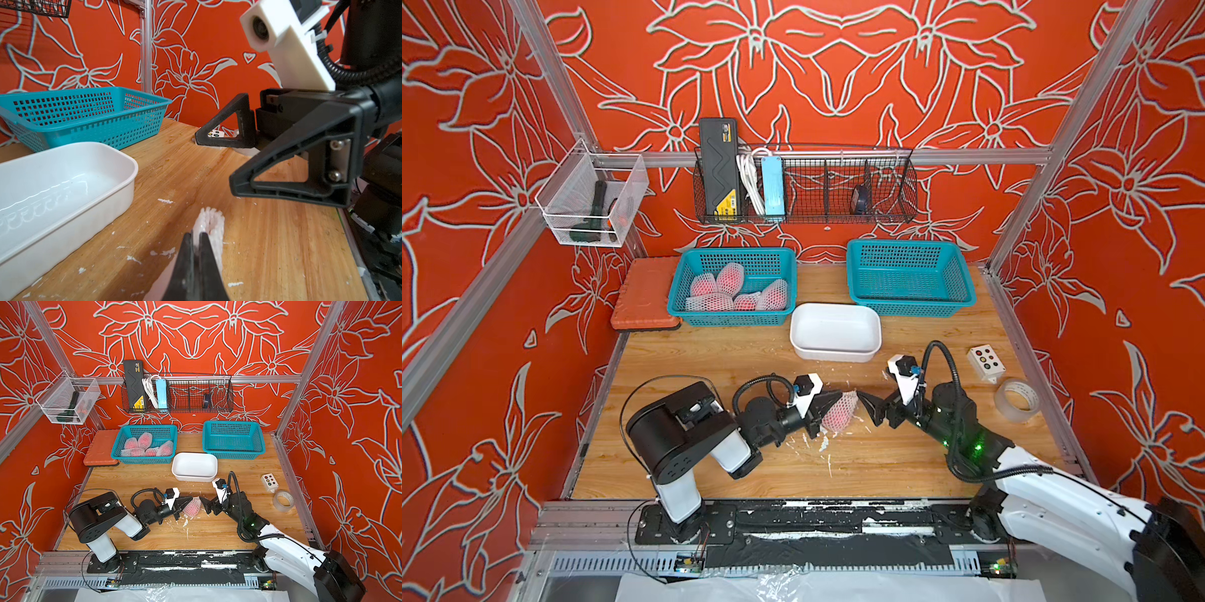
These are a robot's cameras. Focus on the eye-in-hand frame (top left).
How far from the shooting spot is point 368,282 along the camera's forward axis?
0.230 meters

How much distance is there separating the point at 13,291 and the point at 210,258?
216 mm

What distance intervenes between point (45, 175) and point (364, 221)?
21.42 inches

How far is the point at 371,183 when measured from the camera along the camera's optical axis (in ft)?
0.946

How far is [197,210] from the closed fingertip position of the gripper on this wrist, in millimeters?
204

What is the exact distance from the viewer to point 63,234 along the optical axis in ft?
0.591

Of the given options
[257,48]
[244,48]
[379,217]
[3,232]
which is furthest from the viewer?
[244,48]

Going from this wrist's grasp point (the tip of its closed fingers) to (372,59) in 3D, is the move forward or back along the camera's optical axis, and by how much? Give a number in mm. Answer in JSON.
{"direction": "forward", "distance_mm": 21}

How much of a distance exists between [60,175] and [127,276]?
7.98 inches

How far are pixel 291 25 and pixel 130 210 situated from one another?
0.295 metres

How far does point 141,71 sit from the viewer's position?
760mm

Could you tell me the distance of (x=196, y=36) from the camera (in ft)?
2.077

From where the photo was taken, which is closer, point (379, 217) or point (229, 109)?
point (229, 109)

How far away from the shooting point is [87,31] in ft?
1.686

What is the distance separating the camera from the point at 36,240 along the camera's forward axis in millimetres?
153

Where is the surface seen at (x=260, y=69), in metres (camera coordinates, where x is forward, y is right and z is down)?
(0.580, 0.204, -0.261)

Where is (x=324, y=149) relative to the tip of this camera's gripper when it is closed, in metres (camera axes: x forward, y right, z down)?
(0.008, 0.077, -0.048)

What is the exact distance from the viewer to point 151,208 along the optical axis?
0.286 meters

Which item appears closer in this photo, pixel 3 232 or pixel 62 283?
pixel 62 283

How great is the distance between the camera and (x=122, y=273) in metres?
0.197

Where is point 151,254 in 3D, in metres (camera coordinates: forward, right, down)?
(0.220, -0.065, 0.125)

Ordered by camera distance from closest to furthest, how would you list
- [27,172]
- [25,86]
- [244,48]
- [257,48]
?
[257,48] → [27,172] → [25,86] → [244,48]

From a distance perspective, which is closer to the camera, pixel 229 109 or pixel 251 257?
pixel 229 109

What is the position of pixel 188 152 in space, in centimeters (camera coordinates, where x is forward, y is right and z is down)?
(47.0, -3.4, 0.5)

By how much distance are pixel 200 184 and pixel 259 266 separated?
17.0 centimetres

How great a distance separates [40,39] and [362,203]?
0.796 meters

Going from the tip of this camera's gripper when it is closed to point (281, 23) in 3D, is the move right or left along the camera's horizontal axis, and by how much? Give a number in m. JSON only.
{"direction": "right", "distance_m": 0.057}
